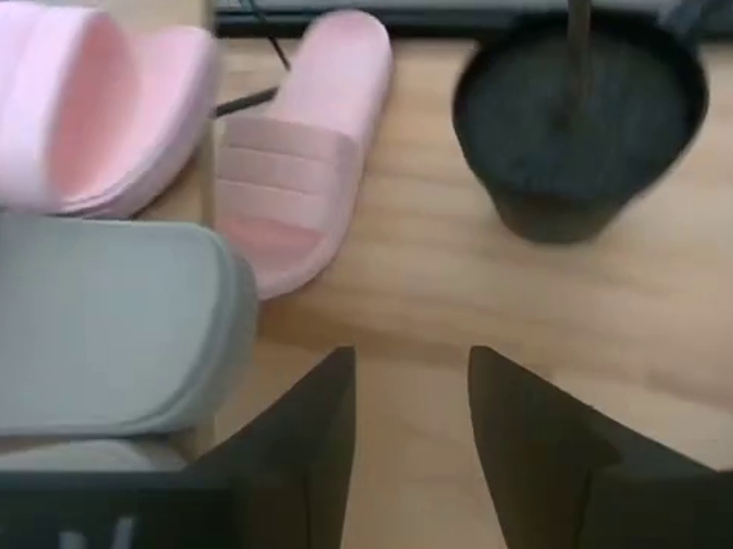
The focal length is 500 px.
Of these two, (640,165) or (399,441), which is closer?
(640,165)

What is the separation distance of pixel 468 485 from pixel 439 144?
0.25 metres

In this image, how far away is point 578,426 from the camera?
0.07m

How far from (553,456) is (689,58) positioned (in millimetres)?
264

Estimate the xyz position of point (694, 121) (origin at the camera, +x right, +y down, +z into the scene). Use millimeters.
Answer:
(161, -75, 239)

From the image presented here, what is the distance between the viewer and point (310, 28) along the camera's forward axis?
0.43 m

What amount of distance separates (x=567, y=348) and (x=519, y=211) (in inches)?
3.73

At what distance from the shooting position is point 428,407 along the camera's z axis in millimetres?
311

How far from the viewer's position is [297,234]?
1.193 feet

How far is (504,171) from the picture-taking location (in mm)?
259

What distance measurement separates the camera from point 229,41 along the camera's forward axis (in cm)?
49.0

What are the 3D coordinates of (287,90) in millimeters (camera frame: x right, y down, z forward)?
(-65, -152, 409)

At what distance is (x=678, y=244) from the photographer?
313 mm

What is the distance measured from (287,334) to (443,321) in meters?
0.11

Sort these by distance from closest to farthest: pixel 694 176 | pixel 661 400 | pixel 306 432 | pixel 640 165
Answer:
pixel 306 432
pixel 640 165
pixel 661 400
pixel 694 176

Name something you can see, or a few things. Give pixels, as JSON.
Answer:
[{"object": "grey slide", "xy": [55, 342]}]

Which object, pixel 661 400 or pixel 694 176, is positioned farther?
pixel 694 176

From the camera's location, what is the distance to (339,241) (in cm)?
37.0
